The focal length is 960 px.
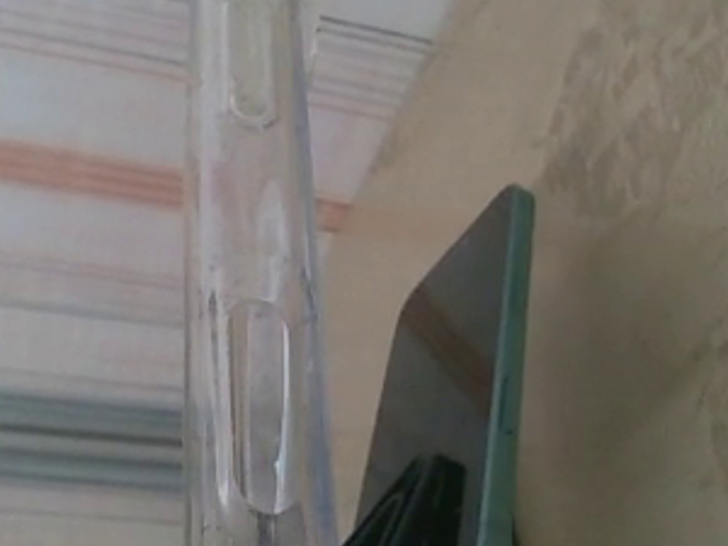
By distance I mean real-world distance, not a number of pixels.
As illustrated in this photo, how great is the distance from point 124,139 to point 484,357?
0.338m

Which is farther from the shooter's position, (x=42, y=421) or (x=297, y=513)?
(x=42, y=421)

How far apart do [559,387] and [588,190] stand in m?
0.067

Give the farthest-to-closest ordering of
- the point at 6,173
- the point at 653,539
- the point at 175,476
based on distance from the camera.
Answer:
the point at 175,476 → the point at 6,173 → the point at 653,539

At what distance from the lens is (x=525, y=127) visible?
38.1 centimetres

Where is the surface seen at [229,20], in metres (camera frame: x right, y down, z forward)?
(-0.016, -0.030, 0.116)

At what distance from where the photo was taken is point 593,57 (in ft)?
1.116

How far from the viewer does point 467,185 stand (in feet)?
1.398

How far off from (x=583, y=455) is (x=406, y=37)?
0.257 meters

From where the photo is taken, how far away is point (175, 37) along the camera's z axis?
476 millimetres

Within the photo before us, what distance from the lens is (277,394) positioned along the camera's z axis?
0.295 feet

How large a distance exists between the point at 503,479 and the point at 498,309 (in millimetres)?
52

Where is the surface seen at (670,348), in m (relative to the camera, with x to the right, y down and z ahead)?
(0.085, 0.021, 0.276)

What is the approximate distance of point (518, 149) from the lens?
0.385m

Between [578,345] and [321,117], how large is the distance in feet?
0.829

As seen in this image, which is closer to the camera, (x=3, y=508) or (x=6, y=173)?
(x=6, y=173)

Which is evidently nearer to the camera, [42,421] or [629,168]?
[629,168]

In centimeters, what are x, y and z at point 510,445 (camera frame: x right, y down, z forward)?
(3.4, 4.0, 22.6)

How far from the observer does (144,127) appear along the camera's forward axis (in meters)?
0.523

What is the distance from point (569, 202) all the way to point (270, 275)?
26.0 cm

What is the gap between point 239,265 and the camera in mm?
97

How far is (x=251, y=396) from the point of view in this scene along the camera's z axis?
9.0 cm

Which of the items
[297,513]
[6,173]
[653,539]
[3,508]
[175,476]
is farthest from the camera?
[175,476]
